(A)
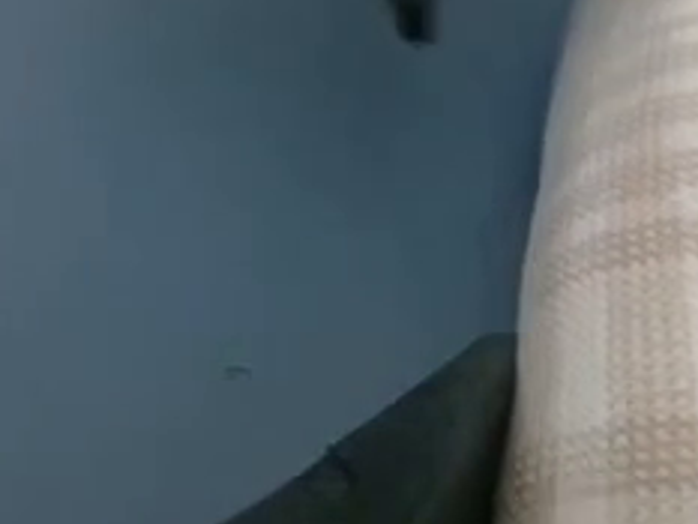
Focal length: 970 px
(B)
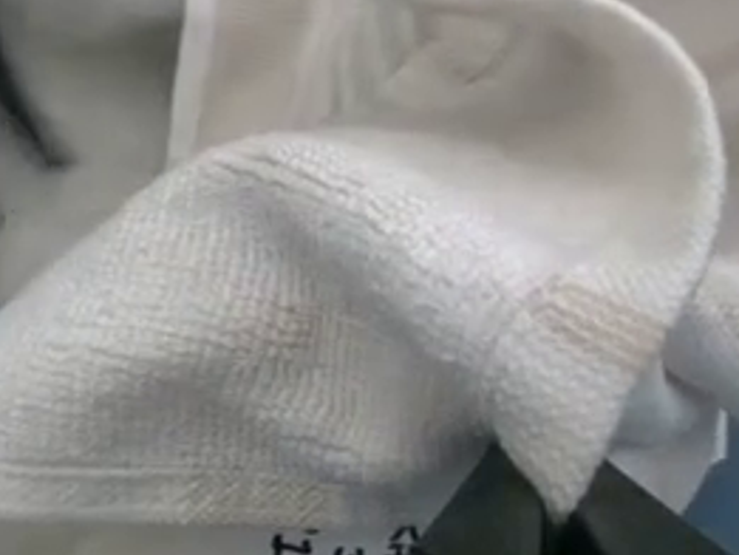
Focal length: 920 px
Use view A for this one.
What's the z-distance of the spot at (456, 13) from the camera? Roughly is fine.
I'd estimate 0.15 m.
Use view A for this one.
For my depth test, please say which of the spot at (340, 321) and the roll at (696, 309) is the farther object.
The spot at (340, 321) is the farther one.
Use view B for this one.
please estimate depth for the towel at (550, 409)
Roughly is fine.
Depth: 0.09 m.
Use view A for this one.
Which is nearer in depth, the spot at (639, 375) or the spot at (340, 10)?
The spot at (639, 375) is closer to the camera.
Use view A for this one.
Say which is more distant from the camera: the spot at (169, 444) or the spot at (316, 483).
The spot at (169, 444), by depth.
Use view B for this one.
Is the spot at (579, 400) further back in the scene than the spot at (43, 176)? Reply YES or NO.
NO
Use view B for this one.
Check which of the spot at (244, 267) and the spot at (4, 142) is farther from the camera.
That's the spot at (4, 142).
